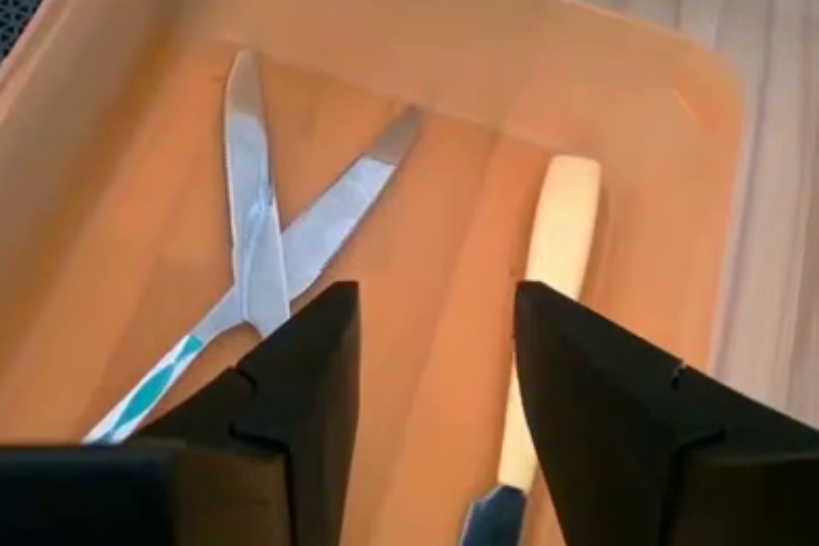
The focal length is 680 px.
Input: Does aligning the hand with the handle at x=569, y=192 involve moving right? True or false?
Output: true
Input: How far ahead of the fingertips, in the direction they point, is the handle at x=569, y=192?
Output: Still 12.5 centimeters.
Input: need to line the fingers up with the silver blade at x=255, y=221, which way, left or right?
Output: My answer: left.
Input: Quick check: fingertips to the silver blade at x=255, y=221, along the approach axis, how far?
Output: About 11.2 centimeters, forward only.
